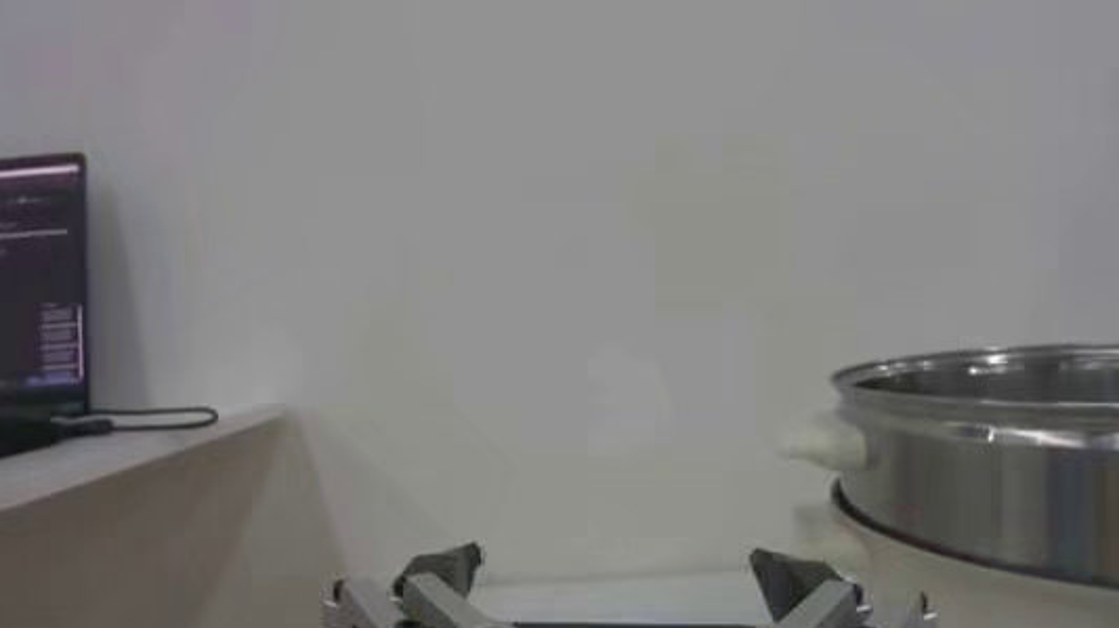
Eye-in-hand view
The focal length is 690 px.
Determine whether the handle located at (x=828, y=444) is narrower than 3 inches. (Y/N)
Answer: Y
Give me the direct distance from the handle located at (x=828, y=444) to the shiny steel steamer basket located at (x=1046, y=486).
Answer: 4.3 inches
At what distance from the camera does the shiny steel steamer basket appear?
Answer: 11.0 inches
